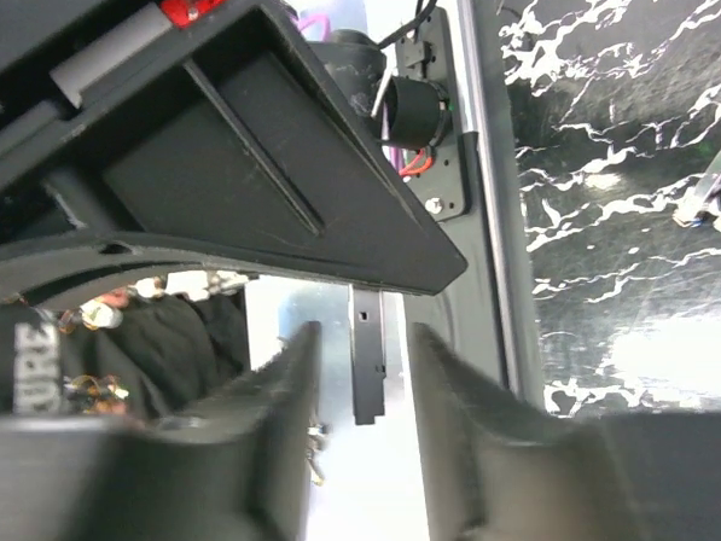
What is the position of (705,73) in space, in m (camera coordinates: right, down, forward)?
(0.201, -0.115, 0.267)

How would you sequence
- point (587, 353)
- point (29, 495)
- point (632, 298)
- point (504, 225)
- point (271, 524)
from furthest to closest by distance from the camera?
point (504, 225)
point (587, 353)
point (632, 298)
point (271, 524)
point (29, 495)

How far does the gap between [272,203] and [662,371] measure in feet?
0.957

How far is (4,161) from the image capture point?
96 mm

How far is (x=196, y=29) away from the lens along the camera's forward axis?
10.4cm

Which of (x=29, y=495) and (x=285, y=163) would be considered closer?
(x=29, y=495)

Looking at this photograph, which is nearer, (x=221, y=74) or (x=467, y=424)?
(x=467, y=424)

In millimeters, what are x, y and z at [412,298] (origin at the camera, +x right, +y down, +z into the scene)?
(54, 29, 492)

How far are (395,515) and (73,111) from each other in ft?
1.783

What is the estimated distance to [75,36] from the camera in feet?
0.330

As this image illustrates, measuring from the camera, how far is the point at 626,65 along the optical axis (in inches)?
12.00

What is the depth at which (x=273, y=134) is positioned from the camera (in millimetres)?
113

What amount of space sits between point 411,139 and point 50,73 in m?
0.344

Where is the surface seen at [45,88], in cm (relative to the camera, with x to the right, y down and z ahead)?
(-7.1, -4.1, 10.7)

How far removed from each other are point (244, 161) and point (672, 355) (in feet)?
0.969

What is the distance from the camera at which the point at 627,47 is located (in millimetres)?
304

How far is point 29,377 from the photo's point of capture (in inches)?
27.69

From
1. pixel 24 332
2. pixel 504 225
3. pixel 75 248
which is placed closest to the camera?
pixel 75 248

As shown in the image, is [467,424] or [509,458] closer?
[509,458]

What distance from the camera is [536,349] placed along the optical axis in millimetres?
373

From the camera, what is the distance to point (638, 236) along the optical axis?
11.96 inches

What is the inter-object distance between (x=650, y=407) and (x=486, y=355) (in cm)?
13.9

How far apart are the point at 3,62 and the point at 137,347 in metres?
1.058
